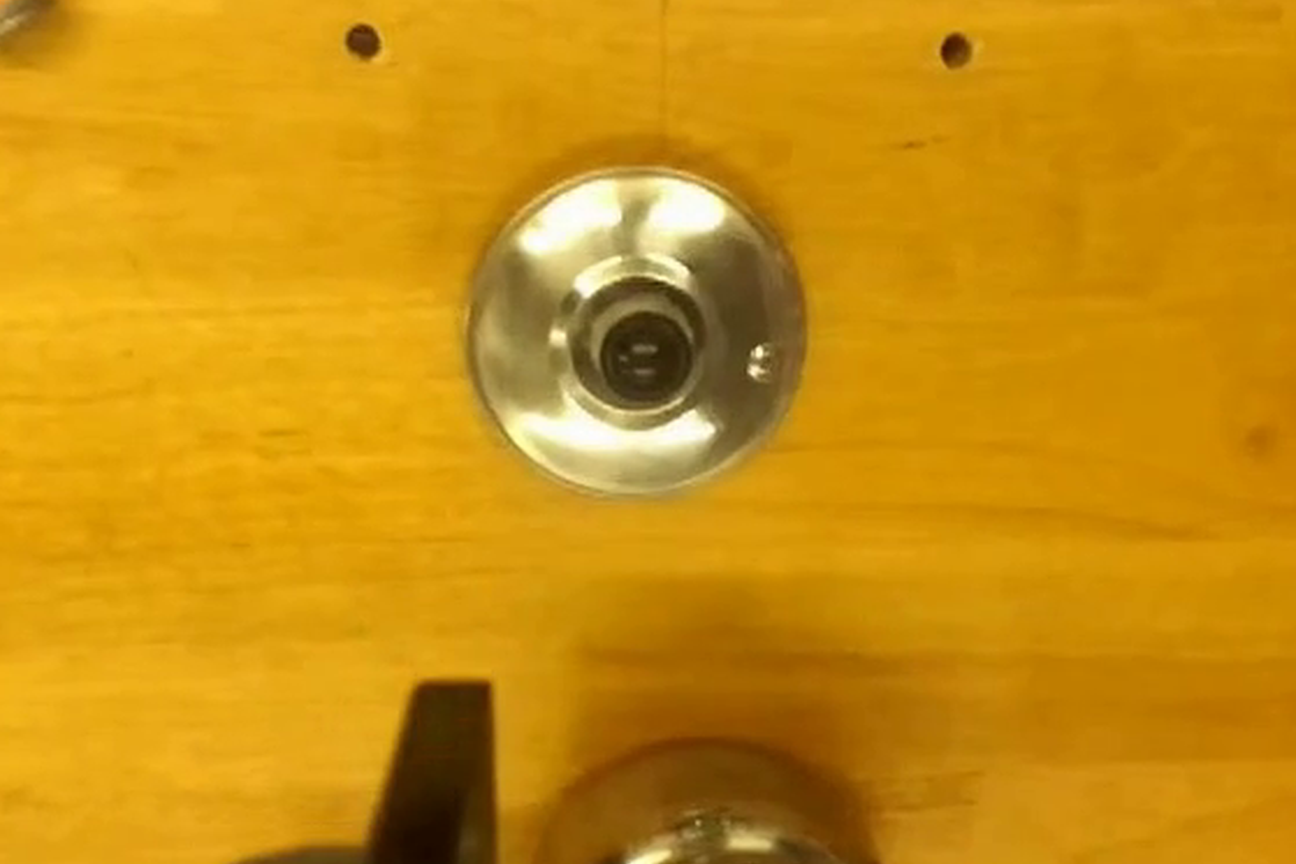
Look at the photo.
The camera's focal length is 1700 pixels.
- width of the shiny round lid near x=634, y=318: 0.093 m.
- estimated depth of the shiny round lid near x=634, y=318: 0.464 m.
